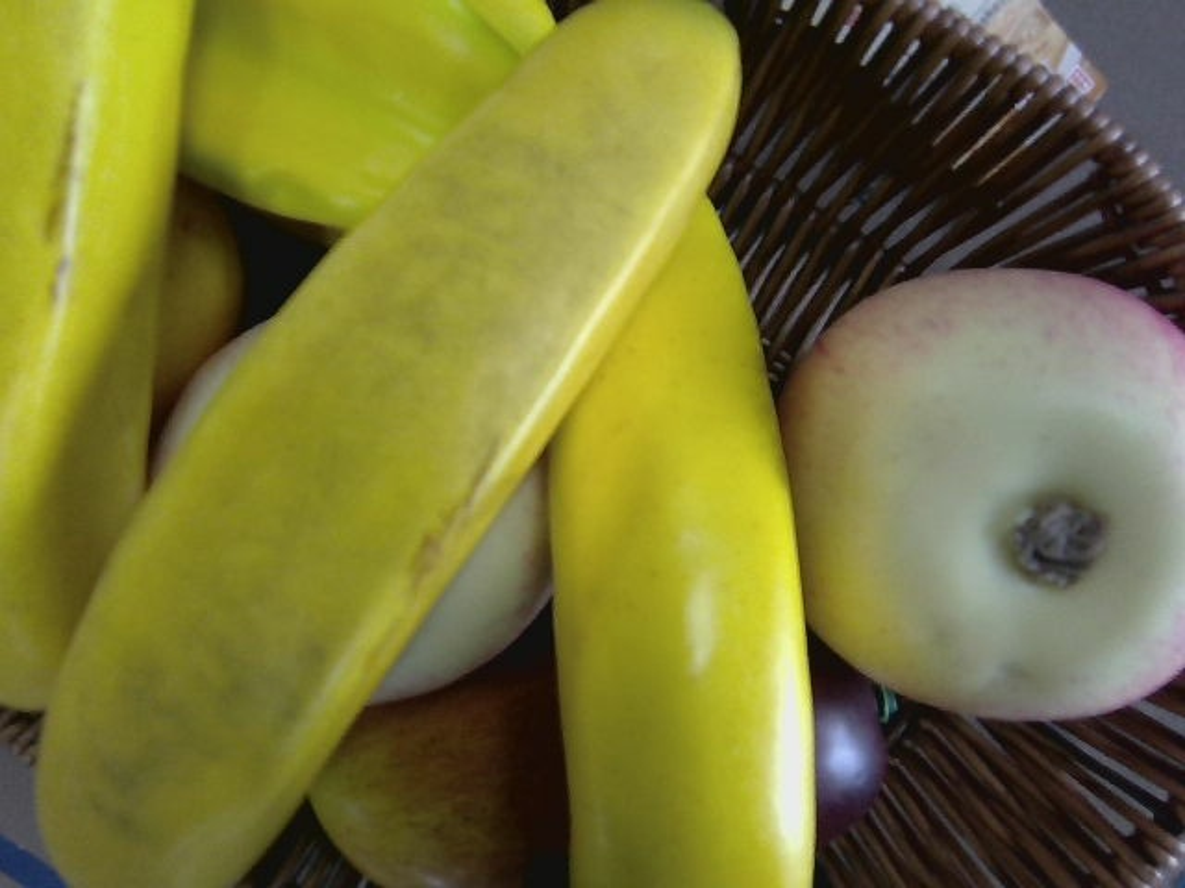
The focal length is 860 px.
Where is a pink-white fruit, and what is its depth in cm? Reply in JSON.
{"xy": [985, 420], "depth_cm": 12.8}
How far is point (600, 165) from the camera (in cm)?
11.8
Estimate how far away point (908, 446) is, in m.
0.132
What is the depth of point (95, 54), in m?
0.109
